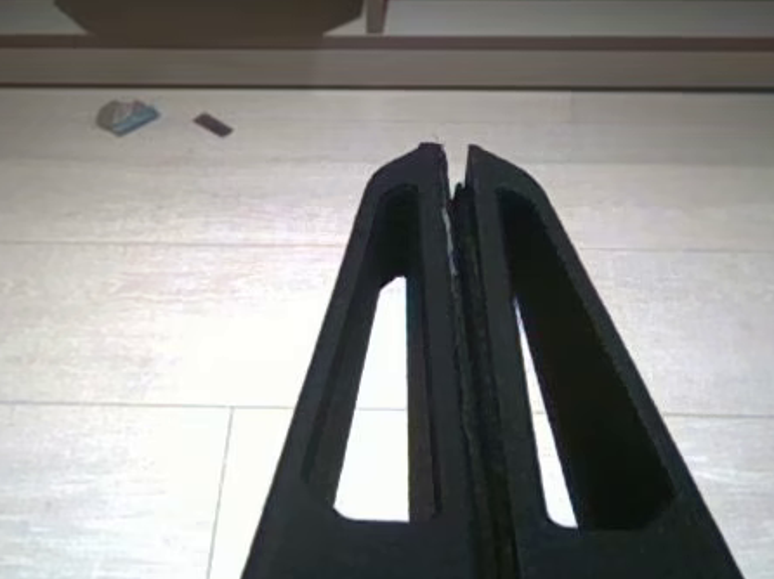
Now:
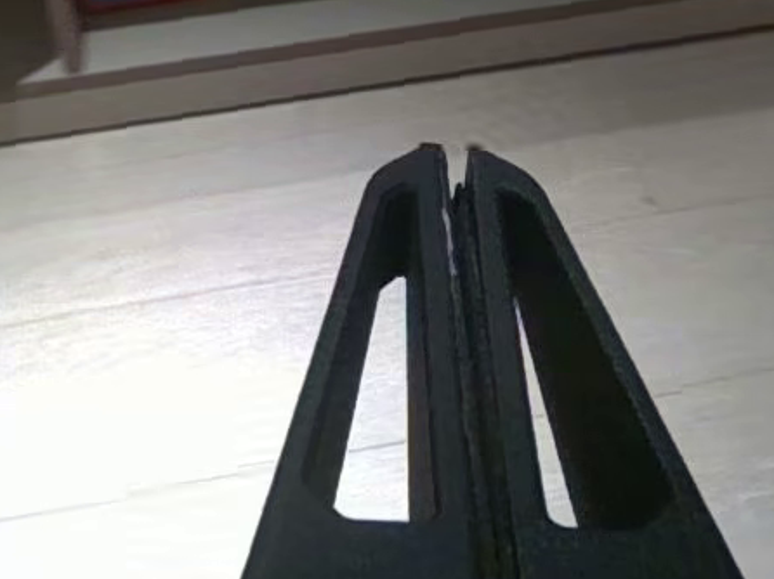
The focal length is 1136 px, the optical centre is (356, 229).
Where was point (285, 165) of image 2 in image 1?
[548, 147]
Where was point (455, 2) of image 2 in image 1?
[741, 20]
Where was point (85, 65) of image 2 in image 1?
[384, 27]
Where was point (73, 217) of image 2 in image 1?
[352, 162]
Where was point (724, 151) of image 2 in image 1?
out of view
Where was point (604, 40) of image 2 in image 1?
out of view
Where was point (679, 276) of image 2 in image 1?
out of view
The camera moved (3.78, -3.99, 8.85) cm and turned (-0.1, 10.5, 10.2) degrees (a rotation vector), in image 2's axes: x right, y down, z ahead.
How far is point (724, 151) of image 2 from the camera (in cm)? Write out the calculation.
Same point in image 1: out of view, so can't triangulate
Depth ~ 113.5 cm
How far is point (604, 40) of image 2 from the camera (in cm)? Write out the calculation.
Same point in image 1: out of view, so can't triangulate
Depth ~ 123.7 cm
